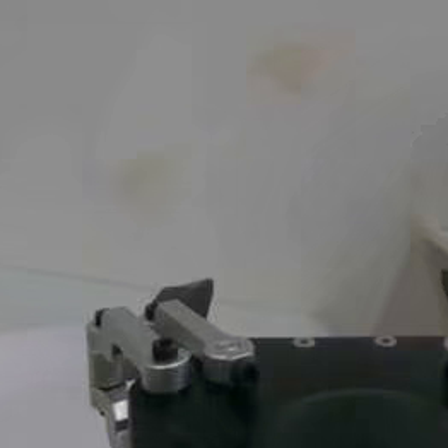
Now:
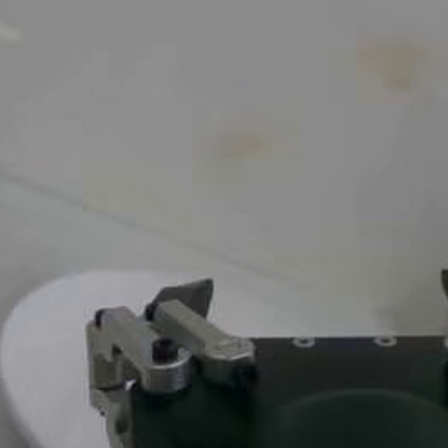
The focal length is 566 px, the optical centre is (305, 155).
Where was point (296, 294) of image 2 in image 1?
[221, 313]
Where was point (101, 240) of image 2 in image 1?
[5, 298]
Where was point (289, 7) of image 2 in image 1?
[165, 31]
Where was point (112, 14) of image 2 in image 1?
out of view
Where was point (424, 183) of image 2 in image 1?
[334, 181]
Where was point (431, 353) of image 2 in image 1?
on the gripper
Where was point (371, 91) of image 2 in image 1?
[264, 99]
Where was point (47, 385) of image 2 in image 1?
out of view
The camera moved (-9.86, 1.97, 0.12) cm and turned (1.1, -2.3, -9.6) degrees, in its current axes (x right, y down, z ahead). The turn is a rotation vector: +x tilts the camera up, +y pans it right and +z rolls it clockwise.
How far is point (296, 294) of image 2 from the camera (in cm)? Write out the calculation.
In image 1: (221, 313)
Lens distortion: small
Without the rotation = (221, 313) rotated by (-1.1, 2.3, 9.6) degrees = (218, 309)
Parallax in x = 218 - 296 = -78 px
Pixels from centre = 218 - 305 = -87 px
Depth = (focal length · move right - pixels from centre · move ahead) / parallax = (566 · (-9.86) - (-87) · 0.12) / (-78) = (-5580.76 - (-10.44)) / (-78) = -5570.32 / (-78) = 71.4 cm
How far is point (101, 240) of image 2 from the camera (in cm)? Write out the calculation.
In image 1: (5, 298)
Lens distortion: small
Without the rotation = (5, 298) rotated by (-1.1, 2.3, 9.6) degrees = (12, 257)
Parallax in x = 12 - 101 = -89 px
Pixels from centre = 12 - 305 = -293 px
Depth = (focal length · move right - pixels from centre · move ahead) / parallax = (566 · (-9.86) - (-293) · 0.12) / (-89) = (-5580.76 - (-35.16)) / (-89) = -5545.6 / (-89) = 62.3 cm
